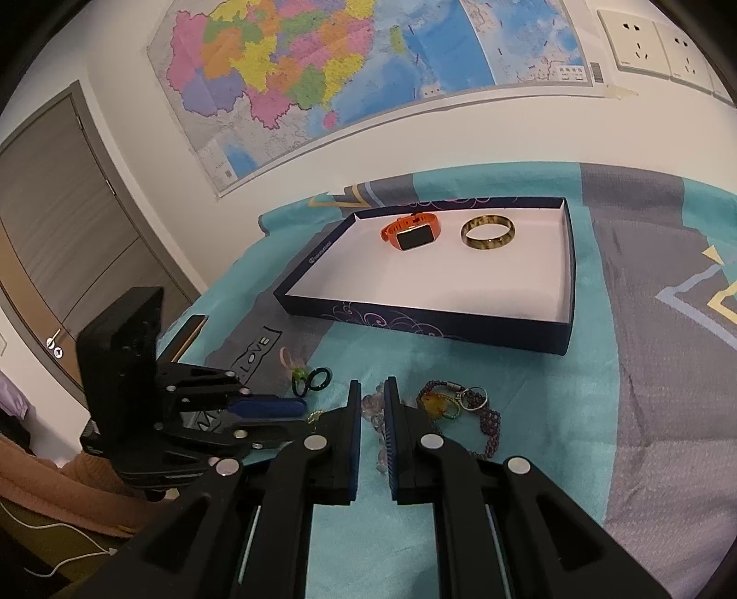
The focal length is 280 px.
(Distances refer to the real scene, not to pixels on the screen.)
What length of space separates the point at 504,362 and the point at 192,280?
61.50 inches

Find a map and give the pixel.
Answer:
[369, 65]

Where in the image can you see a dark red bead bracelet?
(488, 426)

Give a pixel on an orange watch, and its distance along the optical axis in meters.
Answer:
[411,233], 0.308 meters

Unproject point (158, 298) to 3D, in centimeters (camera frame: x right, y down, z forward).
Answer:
(-14.8, -1.4, 15.6)

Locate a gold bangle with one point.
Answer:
(488, 233)

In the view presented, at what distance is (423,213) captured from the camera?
34.1 cm

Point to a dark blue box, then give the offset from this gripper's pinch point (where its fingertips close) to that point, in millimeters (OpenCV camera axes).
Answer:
(424, 323), offset (39, -33, 81)

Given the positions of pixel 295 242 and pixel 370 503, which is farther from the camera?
pixel 295 242

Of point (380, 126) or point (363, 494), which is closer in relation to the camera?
point (363, 494)

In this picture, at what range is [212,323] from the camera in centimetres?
40.4

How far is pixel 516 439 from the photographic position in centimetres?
13.7

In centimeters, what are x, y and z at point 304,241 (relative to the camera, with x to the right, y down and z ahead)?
(-11.9, -13.9, 48.6)

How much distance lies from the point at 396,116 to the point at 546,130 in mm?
219

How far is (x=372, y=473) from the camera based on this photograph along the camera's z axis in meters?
0.158

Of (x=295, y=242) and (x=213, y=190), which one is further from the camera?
(x=213, y=190)

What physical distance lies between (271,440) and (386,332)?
0.426 feet

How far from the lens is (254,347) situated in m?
0.306

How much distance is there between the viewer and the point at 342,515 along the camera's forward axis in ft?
0.469

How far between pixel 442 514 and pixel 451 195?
411 mm

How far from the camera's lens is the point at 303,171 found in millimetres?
506

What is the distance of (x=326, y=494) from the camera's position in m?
0.065
